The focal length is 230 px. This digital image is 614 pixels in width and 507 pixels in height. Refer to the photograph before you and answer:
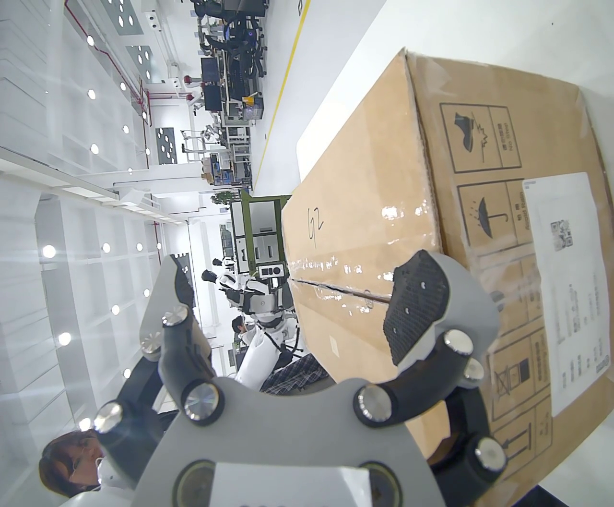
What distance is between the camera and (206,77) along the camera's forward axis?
12.549 feet

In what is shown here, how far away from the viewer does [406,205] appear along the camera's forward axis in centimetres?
10.2

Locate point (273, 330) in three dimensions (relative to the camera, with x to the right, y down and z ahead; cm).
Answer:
(-5.9, 20.2, 54.5)

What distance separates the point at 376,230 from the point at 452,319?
6.8 centimetres

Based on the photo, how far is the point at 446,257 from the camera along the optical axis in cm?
8.0

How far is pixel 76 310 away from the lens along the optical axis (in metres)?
3.970

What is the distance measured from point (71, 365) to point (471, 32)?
592.6 cm

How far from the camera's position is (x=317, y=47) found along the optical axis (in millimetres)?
1801

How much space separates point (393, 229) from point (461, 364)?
67 mm

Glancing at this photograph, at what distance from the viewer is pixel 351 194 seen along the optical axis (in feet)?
0.482

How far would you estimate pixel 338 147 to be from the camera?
0.156 metres

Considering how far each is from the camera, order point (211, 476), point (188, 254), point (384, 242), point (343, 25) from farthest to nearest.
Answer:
point (188, 254), point (343, 25), point (384, 242), point (211, 476)

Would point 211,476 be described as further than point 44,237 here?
No

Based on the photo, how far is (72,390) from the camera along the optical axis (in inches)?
143.94

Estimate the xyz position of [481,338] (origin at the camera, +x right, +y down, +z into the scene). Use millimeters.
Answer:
(57, 28, 67)

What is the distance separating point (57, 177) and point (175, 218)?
8.862 feet

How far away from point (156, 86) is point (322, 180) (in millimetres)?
7533

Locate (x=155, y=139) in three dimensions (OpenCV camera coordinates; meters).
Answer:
(-3.672, -2.750, 5.759)

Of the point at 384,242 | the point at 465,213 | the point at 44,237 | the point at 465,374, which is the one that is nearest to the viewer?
the point at 465,374

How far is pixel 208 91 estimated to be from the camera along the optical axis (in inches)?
154.16

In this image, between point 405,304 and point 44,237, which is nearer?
point 405,304

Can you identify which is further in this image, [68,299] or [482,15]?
[68,299]
